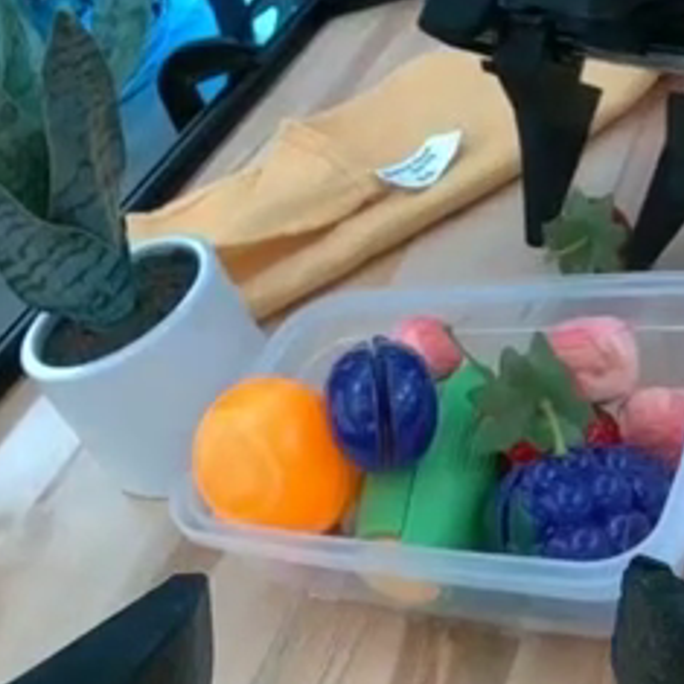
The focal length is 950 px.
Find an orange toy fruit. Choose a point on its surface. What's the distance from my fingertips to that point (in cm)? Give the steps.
Where the fingertips would meet: at (405, 612), depth ≈ 11.0 cm
Orange toy fruit: at (272, 470), depth ≈ 29.4 cm
Ahead = object depth - fingertip depth = 29.4 - 11.0 = 18.4 cm
Right of the fingertips ≈ -2.4 cm
Down from the fingertips ≈ -1.2 cm
Straight-line distance = √(ahead² + right² + down²) = √(18.4² + (-2.4)² + (-1.2)²) = 18.6 cm
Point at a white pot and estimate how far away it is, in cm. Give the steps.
Position in the image: (138, 394)
Opposite edges: (74, 428), (240, 296)
Size in the image = √((240 - 74)² + (428 - 296)²) = 212 px
Real size ≈ 8.8 cm
Depth = focal length × real size / size in the image = 950 × 8.8 / 212 = 39.4 cm
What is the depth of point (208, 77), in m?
0.753
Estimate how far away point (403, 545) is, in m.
0.266
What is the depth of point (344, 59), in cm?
70.9
